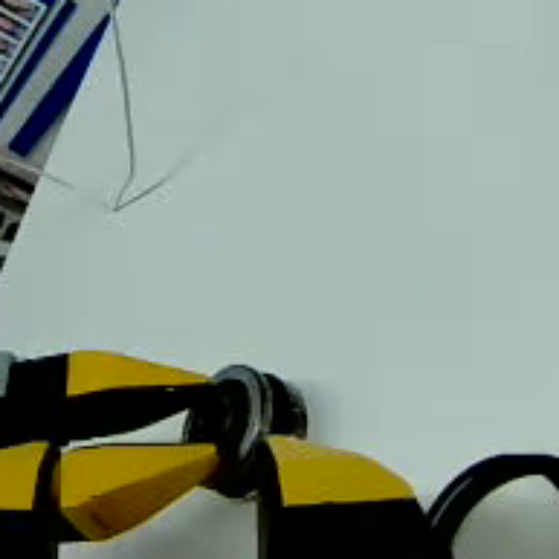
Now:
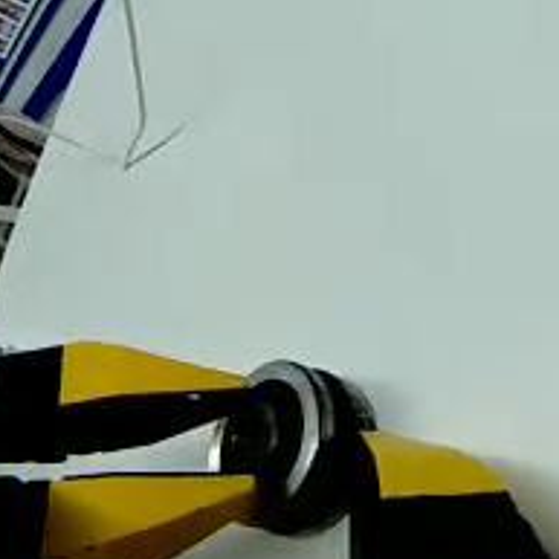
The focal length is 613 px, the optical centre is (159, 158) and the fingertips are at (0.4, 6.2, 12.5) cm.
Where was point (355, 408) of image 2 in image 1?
[292, 403]
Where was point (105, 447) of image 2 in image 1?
[104, 433]
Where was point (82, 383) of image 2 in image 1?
[83, 381]
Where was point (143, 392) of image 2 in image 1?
[130, 386]
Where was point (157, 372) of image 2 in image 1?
[143, 372]
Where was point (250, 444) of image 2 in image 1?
[210, 424]
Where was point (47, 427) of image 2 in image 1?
[57, 417]
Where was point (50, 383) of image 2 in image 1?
[58, 381]
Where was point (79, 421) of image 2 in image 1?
[81, 409]
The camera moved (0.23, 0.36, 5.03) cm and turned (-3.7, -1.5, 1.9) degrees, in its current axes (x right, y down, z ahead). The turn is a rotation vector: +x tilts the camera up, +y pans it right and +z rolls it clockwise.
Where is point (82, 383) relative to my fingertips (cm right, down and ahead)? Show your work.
Match in image 1: (83, 381)
Lens distortion: noticeable, but triangulation still works here
Corrected for the turn = (83, 381) rotated by (3.7, 1.5, -1.9) degrees = (107, 339)
Shift in y = 339 - 383 = -44 px
Pixels from centre = 339 - 158 = 181 px
Depth = (focal length · move down - pixels from centre · move ahead) / shift = (613 · 0.36 - 181 · 5.03) / (-44) = (220.68 - 910.43) / (-44) = -689.75 / (-44) = 15.7 cm
Right of the camera ≈ -2.1 cm
Down from the camera ≈ 6.1 cm
Offset = (right, down, depth) - fingertips = (-2.1, 6.1, 15.7) - (0.4, 6.2, 12.5) = (-2.5, -0.1, 3.2) cm
Would closing now pinch that exact spot? no
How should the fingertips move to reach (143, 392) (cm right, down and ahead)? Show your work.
Match in image 1: (130, 386)
Lens distortion: noticeable, but triangulation still works here
Corrected for the turn = (130, 386) rotated by (3.7, 1.5, -1.9) degrees = (153, 342)
Shift in y = 342 - 392 = -50 px
Pixels from centre = 342 - 158 = 184 px
Depth = (focal length · move down - pixels from centre · move ahead) / shift = (613 · 0.36 - 184 · 5.03) / (-50) = (220.68 - 925.52) / (-50) = -704.84 / (-50) = 14.1 cm
Right of the camera ≈ -0.4 cm
Down from the camera ≈ 5.7 cm
Offset = (right, down, depth) - fingertips = (-0.4, 5.7, 14.1) - (0.4, 6.2, 12.5) = (-0.8, -0.5, 1.6) cm
Would closing now pinch that exact spot? no
